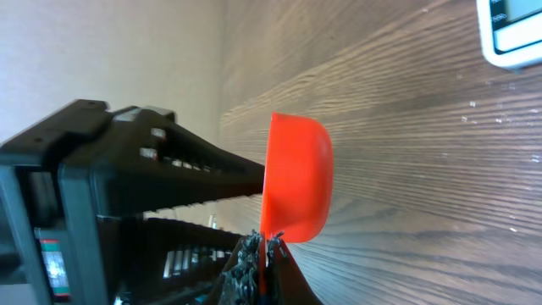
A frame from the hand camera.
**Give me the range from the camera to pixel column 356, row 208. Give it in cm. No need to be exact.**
28

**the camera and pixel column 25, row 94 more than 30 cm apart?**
Yes.

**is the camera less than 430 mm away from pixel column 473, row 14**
Yes.

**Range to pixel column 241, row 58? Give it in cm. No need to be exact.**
66

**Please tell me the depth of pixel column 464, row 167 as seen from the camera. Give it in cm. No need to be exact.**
19

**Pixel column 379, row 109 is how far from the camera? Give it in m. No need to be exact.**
0.26

